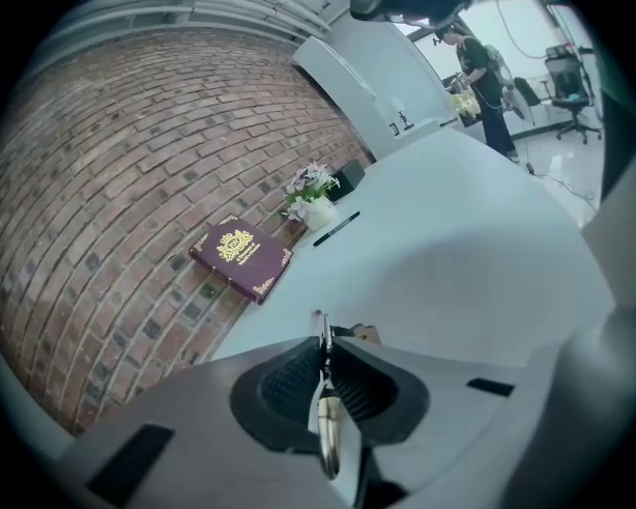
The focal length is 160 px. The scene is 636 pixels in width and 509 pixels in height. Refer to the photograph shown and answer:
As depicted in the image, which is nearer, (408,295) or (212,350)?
(408,295)

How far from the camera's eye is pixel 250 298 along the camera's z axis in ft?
1.092

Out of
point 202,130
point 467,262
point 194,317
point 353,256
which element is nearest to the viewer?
point 467,262

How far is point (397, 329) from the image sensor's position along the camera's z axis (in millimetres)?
125

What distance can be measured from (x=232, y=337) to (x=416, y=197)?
0.519 meters

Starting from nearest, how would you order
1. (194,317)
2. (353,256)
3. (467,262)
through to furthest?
(467,262)
(353,256)
(194,317)

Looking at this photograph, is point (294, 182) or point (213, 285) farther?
point (294, 182)

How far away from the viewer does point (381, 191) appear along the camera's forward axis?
40.5 cm

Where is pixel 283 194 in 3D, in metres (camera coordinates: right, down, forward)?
(-0.137, -0.238, 0.588)

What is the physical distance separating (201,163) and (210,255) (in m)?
0.326

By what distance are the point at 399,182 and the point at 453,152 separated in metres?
0.192

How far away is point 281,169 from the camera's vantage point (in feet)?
1.977

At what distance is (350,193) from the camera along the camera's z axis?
0.605m

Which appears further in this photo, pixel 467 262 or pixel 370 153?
pixel 370 153

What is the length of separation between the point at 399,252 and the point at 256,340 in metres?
0.282

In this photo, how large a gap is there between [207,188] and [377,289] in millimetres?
528

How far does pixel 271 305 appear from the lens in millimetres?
319

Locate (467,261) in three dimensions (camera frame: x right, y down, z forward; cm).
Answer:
(14.9, 0.7, 11.9)

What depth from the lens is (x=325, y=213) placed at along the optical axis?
47.7cm

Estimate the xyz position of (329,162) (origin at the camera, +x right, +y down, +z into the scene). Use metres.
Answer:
(0.068, -0.549, 0.847)

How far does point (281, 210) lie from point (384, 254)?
456 millimetres

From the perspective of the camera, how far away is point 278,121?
638 mm

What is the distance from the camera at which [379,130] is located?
1016 millimetres
